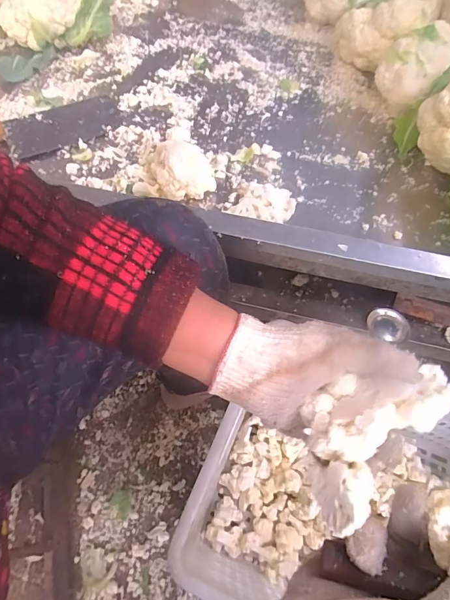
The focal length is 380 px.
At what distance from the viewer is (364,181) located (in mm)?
569

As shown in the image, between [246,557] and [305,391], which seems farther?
[246,557]

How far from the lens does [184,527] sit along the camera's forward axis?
455 millimetres

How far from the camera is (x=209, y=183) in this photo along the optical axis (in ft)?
1.724

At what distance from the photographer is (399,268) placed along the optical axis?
41.6 centimetres

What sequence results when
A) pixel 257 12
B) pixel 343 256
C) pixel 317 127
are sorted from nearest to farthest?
1. pixel 343 256
2. pixel 317 127
3. pixel 257 12

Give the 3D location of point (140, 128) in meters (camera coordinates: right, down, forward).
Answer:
(-0.137, -0.280, 0.614)

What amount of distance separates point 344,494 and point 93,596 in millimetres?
592

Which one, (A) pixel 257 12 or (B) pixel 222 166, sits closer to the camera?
(B) pixel 222 166

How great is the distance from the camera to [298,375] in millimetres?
273

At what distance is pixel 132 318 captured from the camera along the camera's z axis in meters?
0.285

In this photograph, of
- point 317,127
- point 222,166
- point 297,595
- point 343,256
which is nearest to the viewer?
point 297,595

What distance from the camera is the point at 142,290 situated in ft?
0.940

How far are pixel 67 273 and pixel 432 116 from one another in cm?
50.6

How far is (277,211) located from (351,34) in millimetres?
397

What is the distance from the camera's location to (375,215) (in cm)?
53.1

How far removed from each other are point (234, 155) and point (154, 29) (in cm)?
41.1

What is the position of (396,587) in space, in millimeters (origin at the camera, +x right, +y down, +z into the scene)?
(106, 177, 236)

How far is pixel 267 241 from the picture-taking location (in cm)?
43.4

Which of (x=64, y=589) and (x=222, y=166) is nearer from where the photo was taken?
(x=222, y=166)

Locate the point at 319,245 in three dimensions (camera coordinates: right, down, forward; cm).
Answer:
(10.6, -6.3, 42.6)

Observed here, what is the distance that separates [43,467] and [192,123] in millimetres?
673

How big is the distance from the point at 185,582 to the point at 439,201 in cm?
59.3
